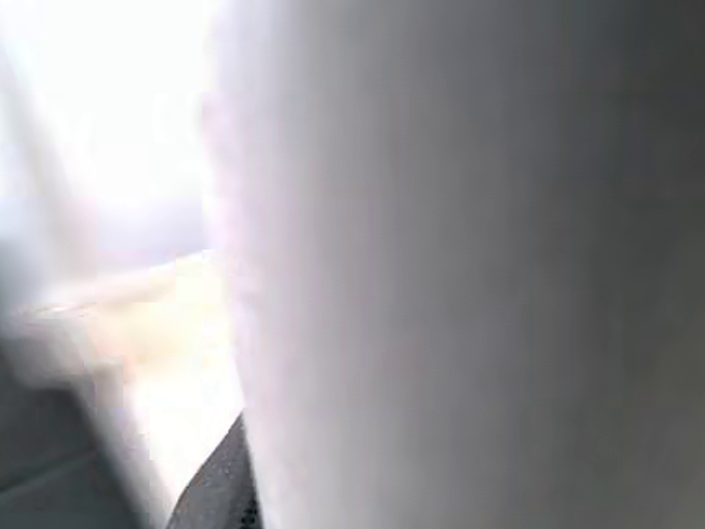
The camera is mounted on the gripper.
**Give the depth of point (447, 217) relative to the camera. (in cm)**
about 4.5 cm

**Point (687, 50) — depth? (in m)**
about 0.037 m

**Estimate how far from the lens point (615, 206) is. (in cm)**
about 4.1 cm

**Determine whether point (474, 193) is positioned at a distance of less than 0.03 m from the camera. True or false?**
false

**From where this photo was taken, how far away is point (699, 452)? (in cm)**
about 4.8 cm

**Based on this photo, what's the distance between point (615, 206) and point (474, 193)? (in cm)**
about 0.9 cm

